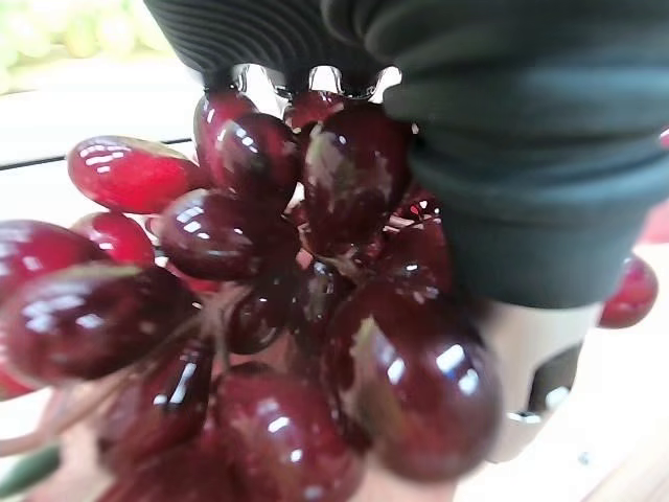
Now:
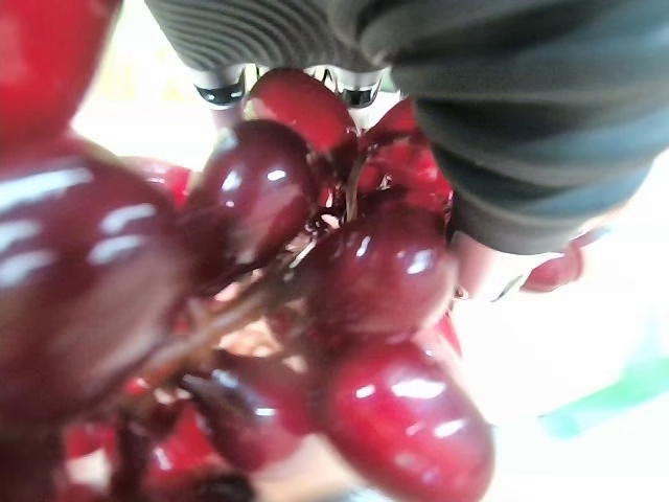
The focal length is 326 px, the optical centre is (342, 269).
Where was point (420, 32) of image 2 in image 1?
on the gripper
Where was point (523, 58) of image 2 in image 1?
on the gripper
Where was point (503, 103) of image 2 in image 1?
on the gripper
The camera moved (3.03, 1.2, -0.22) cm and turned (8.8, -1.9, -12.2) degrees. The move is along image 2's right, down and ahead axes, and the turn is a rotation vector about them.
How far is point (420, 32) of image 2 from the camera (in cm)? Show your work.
Same point in image 1: it moves with the camera, so can't triangulate
Depth by eye ~ 4.6 cm
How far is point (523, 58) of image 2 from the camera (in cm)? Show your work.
Same point in image 1: it moves with the camera, so can't triangulate
Depth by eye ~ 4.1 cm
